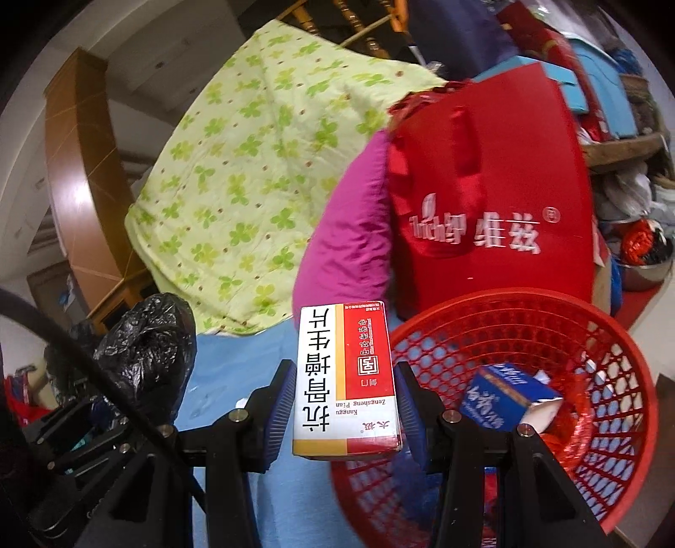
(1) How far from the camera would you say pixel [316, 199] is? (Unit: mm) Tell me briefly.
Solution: Looking through the camera, pixel [316, 199] is about 838 millimeters away.
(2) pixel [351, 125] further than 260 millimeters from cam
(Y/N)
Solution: Y
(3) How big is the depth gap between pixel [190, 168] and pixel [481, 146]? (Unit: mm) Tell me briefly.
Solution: Pixel [190, 168] is farther from the camera than pixel [481, 146] by 745 millimeters.
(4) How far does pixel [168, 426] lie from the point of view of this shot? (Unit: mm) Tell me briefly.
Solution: From the viewpoint of this photo, pixel [168, 426] is 68 millimeters away.
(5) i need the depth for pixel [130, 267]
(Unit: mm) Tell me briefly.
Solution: From the lens, pixel [130, 267] is about 936 millimeters away.
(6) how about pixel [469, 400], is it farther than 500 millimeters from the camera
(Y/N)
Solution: N
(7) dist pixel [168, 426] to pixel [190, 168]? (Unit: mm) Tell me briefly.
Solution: The real-world distance between pixel [168, 426] and pixel [190, 168] is approximately 1256 millimeters.
